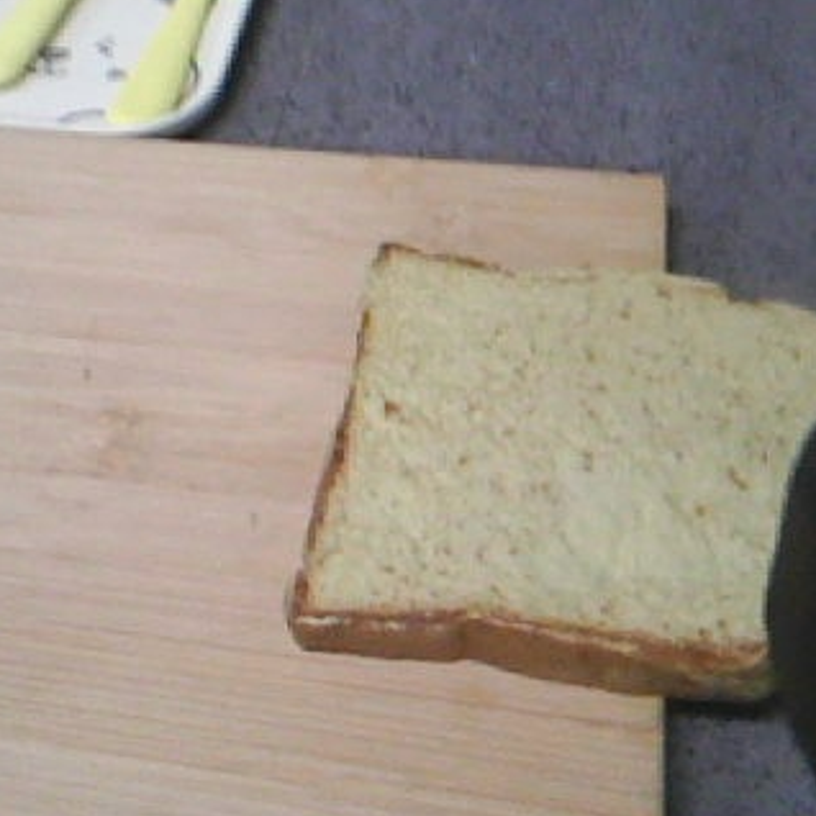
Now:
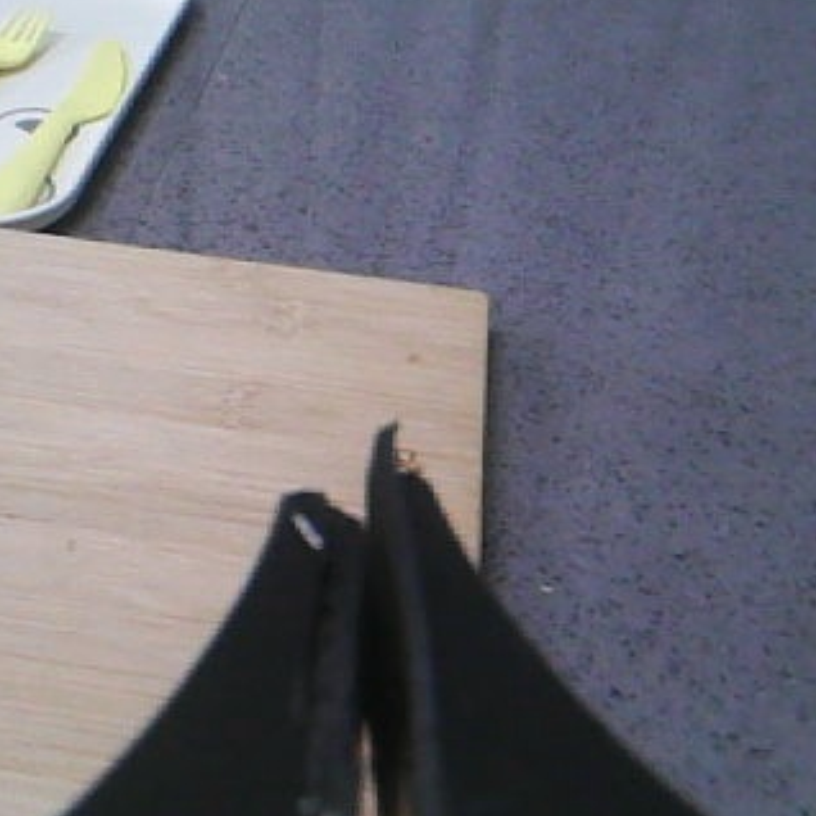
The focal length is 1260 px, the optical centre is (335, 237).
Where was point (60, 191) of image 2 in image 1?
[205, 77]
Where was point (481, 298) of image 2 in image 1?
[657, 183]
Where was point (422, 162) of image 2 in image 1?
out of view
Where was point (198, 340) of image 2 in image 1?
[361, 264]
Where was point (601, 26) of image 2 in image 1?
out of view
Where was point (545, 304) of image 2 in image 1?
[729, 170]
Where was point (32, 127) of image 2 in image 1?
out of view
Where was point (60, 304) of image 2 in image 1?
[217, 230]
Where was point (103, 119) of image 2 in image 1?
out of view
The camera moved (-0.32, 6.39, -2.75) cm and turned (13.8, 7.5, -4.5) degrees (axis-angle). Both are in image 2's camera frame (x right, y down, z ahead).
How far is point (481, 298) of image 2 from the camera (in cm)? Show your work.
Match in image 1: (657, 183)
Lens distortion: small
Without the rotation = (657, 183) rotated by (-13.8, -7.5, 4.5) degrees = (482, 507)
Disparity in y = 507 - 298 = 209 px
Pixels from centre = 507 - 237 = 270 px
Depth = (focal length × move down - pixels from centre × move ahead) / disparity = (1260 × 6.39 - 270 × (-2.75)) / 209 = (8051.4 - (-742.5)) / 209 = 8793.9 / 209 = 42.1 cm
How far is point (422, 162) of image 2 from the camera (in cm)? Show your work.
Match in image 1: out of view, so can't triangulate
Depth by eye ≈ 53.3 cm
